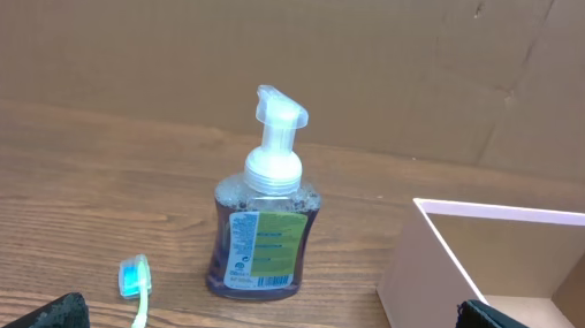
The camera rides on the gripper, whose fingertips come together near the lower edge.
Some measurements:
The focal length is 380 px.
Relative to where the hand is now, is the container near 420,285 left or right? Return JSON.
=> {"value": "right"}
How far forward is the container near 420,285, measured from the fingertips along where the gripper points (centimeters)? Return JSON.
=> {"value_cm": 14.0}
